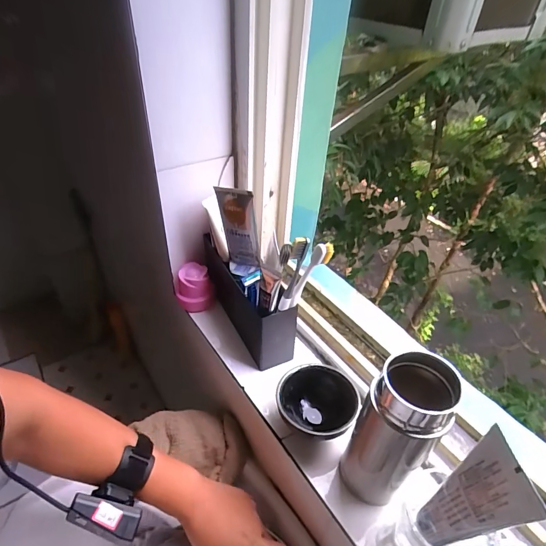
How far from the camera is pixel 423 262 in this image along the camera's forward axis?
230.3 centimetres

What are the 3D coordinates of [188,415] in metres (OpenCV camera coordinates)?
(-0.126, 0.211, 0.544)

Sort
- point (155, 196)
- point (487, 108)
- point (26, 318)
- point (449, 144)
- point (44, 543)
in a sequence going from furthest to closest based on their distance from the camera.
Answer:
point (449, 144), point (487, 108), point (26, 318), point (155, 196), point (44, 543)

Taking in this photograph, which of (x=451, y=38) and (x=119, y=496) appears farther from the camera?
(x=451, y=38)

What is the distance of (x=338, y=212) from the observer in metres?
2.824

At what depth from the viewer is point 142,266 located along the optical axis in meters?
1.299

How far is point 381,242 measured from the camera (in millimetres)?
2398

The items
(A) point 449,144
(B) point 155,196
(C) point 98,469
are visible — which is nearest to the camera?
(C) point 98,469

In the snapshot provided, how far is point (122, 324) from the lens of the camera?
1385 mm

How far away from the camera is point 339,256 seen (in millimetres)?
2515

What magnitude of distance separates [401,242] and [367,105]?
1.718m

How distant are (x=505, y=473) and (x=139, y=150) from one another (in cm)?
97.1

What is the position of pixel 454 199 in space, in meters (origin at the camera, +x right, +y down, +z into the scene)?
(1.001, -0.396, 2.269)

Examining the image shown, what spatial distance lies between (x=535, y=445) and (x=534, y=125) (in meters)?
1.946

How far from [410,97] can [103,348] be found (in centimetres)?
184.1

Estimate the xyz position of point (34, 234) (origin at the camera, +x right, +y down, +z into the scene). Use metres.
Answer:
(-0.802, -0.127, 1.252)

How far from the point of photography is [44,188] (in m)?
1.156

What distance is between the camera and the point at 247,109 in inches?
19.34

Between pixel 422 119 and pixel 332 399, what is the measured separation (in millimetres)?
2002

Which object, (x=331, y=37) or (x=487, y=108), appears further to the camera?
(x=487, y=108)

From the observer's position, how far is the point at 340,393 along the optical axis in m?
0.431

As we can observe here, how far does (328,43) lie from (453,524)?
568 millimetres

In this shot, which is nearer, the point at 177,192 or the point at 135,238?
the point at 177,192
